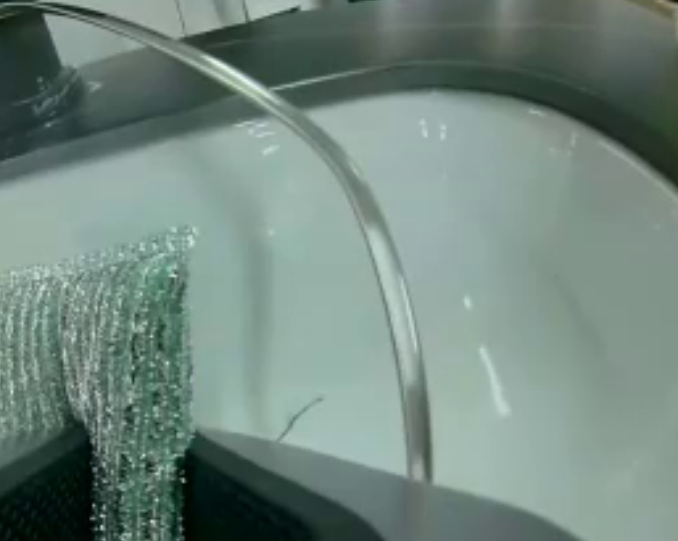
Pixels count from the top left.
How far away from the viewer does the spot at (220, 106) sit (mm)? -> It's about 135 mm away.
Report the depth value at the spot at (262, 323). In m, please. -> Approximately 0.181 m.
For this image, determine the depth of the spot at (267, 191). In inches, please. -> 6.2 in or so.
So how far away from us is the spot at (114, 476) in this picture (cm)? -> That's 8.6 cm.
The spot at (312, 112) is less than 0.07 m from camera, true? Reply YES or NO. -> NO
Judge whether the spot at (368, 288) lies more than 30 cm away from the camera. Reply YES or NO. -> NO
